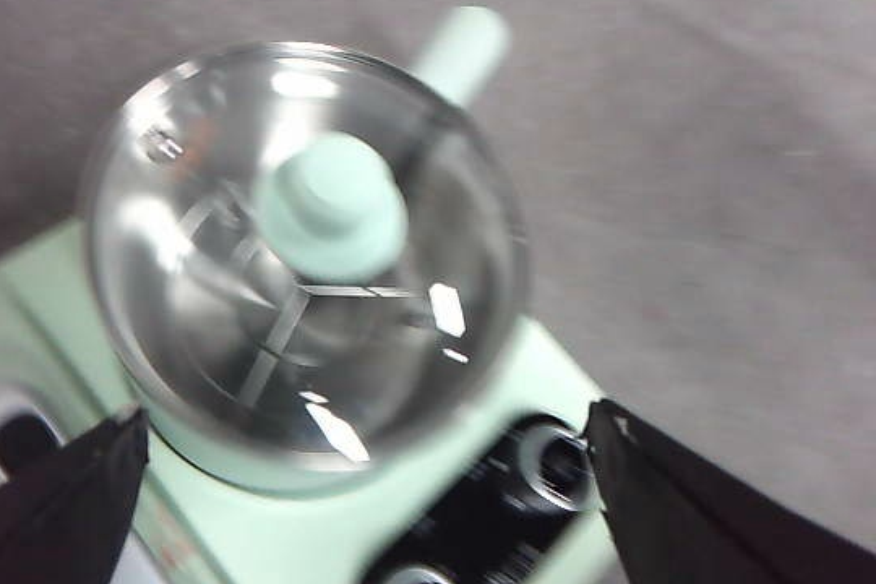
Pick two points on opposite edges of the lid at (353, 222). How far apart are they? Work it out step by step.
Real size: about 15.2 cm
Opposite edges: (117, 349), (486, 151)
Size in pixels = sqrt((486 - 117)^2 + (349 - 151)^2) = 419 px
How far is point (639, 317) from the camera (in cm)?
44.2
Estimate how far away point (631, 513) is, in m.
0.104
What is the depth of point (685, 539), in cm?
9.0
